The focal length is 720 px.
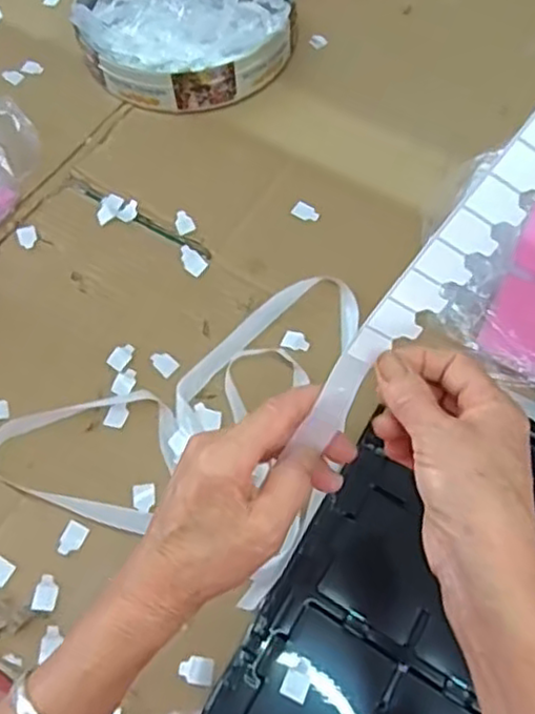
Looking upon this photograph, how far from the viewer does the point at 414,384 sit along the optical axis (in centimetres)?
38.0

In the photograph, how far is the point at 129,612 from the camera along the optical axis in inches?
14.32

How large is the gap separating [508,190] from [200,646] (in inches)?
16.67

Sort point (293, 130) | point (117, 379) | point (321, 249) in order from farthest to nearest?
point (293, 130) → point (321, 249) → point (117, 379)

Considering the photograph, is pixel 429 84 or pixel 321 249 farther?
pixel 429 84

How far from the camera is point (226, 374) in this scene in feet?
2.173

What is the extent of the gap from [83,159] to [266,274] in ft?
0.852

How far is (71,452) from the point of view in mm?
641

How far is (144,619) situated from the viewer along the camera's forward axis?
0.363 m

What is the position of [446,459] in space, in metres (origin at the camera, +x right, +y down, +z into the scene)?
(0.084, 0.047, 0.347)

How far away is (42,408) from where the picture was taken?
2.146 feet

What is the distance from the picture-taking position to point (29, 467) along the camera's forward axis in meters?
0.632

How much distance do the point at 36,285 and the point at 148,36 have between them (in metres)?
0.355

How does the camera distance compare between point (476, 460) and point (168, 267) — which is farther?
point (168, 267)

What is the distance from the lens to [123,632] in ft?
1.188

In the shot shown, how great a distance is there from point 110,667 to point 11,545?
27.7 centimetres

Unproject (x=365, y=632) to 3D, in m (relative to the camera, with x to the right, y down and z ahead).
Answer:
(0.073, 0.204, 0.561)

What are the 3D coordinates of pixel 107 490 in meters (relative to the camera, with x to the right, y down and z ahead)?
(-0.141, 0.115, 0.637)

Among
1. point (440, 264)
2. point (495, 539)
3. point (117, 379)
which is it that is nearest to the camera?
point (495, 539)

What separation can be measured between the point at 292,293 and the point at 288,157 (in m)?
0.190

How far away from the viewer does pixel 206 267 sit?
72.5cm

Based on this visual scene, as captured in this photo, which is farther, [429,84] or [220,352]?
[429,84]

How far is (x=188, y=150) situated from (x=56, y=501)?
1.323 ft
